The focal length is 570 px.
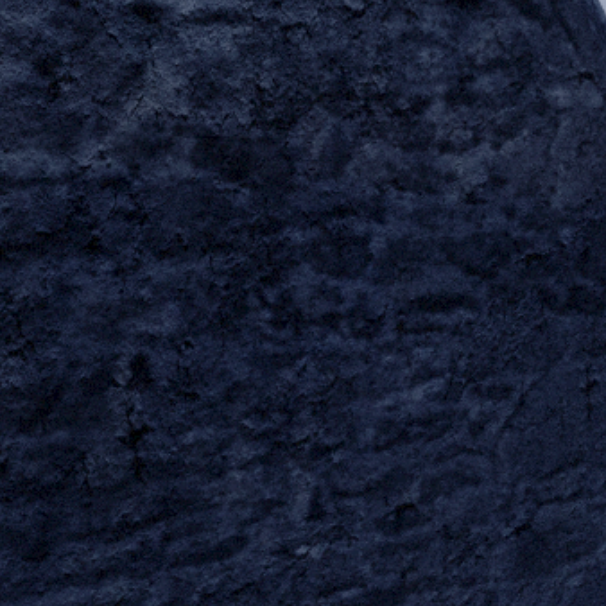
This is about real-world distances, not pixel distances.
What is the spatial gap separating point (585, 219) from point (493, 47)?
817mm

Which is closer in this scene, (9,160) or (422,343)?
(9,160)

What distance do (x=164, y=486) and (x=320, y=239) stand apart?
0.92 metres

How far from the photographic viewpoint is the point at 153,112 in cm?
154

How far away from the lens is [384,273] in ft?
6.60

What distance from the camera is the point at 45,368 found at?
1624 millimetres

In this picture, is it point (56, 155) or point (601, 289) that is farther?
point (601, 289)

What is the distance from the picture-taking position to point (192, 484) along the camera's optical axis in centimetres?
192

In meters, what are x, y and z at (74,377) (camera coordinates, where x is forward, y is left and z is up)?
(1.67, 0.66, -0.21)

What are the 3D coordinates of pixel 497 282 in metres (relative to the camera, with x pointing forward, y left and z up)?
(2.24, -0.73, 0.09)

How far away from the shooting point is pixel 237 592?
211 centimetres

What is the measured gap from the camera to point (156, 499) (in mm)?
1884

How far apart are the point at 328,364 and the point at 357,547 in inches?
28.9

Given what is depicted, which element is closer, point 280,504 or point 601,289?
point 280,504

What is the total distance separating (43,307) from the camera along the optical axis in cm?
157

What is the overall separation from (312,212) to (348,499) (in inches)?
41.9

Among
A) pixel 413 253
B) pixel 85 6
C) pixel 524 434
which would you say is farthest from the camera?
pixel 524 434

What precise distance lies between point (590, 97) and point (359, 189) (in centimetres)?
106

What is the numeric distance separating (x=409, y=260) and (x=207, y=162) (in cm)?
81

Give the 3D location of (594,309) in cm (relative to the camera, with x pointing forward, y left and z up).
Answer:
(250, -121, -1)

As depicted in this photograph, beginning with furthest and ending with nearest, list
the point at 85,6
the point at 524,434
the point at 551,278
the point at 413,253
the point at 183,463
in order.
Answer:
the point at 524,434, the point at 551,278, the point at 413,253, the point at 183,463, the point at 85,6

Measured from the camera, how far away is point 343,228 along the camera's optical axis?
74.6 inches

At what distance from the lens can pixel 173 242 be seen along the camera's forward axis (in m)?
1.67
